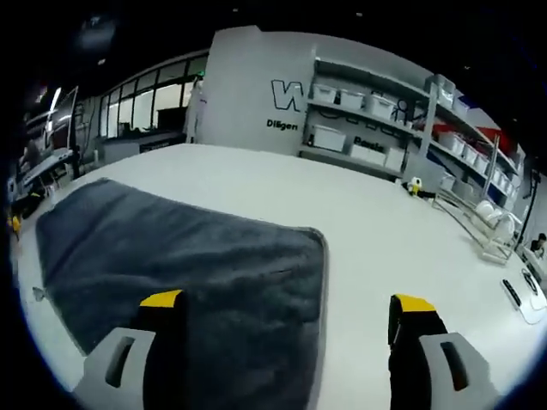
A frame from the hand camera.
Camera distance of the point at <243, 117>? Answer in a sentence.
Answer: In camera coordinates, the point at <243, 117> has a depth of 251 centimeters.
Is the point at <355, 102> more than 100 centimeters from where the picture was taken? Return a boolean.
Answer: true
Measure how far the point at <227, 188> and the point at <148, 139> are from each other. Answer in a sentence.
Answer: distance from the point at <227, 188> to the point at <148, 139> is roughly 228 centimeters
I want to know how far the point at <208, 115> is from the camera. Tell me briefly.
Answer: The depth at the point at <208, 115> is 249 centimeters.
